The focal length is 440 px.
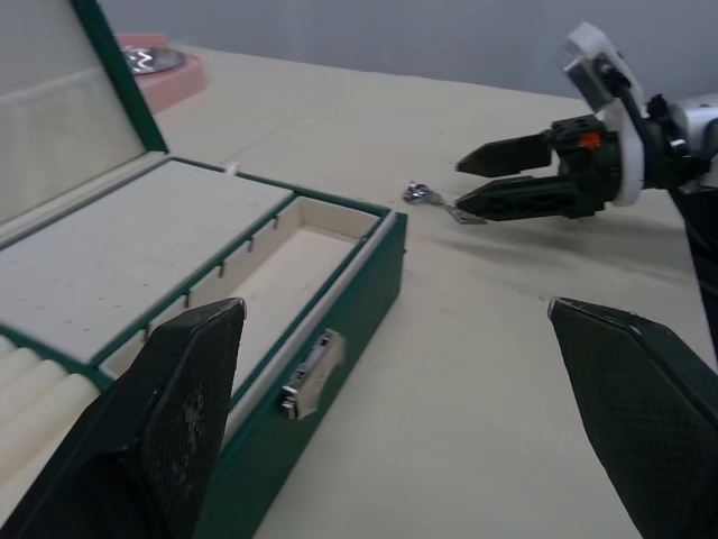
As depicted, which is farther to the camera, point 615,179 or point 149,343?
point 615,179

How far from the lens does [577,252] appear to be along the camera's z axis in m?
0.304

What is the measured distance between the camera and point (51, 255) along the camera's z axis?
0.670ft

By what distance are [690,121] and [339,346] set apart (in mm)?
241

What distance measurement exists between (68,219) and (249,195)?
93 mm

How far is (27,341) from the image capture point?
0.162 meters

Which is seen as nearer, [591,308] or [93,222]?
[591,308]

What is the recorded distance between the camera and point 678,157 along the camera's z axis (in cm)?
25.3

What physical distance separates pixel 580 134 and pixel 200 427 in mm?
273

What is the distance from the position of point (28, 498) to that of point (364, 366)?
18.2 cm

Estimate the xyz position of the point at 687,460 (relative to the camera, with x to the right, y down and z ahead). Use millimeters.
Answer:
(46, 27, 61)

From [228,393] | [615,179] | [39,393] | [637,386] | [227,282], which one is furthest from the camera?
[615,179]

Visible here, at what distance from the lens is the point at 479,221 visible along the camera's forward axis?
0.331 m

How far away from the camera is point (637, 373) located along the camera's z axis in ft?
0.226

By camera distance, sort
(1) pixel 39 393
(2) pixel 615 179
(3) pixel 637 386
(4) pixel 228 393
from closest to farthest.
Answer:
(3) pixel 637 386 → (4) pixel 228 393 → (1) pixel 39 393 → (2) pixel 615 179

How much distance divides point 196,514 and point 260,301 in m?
0.142

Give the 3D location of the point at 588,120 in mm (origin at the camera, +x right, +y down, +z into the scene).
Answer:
(144, -93, 274)

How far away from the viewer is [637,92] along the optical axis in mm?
263

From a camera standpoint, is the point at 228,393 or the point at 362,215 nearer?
the point at 228,393

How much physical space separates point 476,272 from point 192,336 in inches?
9.36

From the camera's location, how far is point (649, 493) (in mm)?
69

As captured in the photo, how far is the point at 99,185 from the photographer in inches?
10.20

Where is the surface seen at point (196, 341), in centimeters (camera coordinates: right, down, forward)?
(-2.7, 1.2, 7.3)
